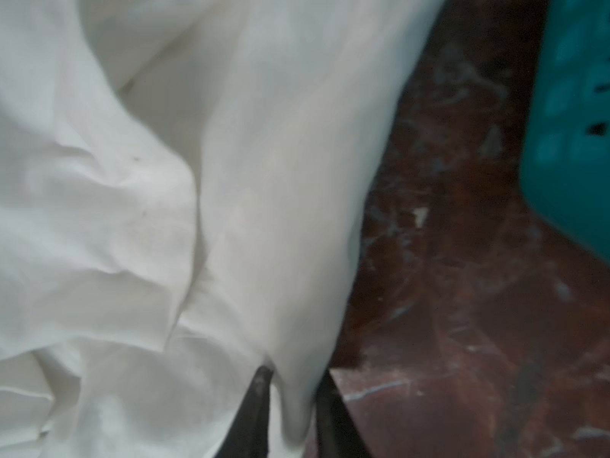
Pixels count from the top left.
Q1. How far does the camera sit from the white cloth seen at x=91, y=199? In inches, please. Answer in JSON.
A1. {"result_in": 3.3}

Q2. Distance from camera to point x=496, y=316: does it exceed 3 in? Answer in JSON.
A2. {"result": true}

Q3. Point x=484, y=50 — depth? In inches, please. Answer in JSON.
A3. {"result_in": 3.1}

Q4. what depth is point x=37, y=152 at
In inches, please. Answer in JSON.
A4. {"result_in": 3.3}

Q5. How far into the scene is point x=419, y=176, counting from the camera? In inches, please. Answer in JSON.
A5. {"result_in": 3.4}

Q6. Give me the range from the camera to point x=437, y=117. In inches, please. Answer in JSON.
A6. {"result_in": 3.3}

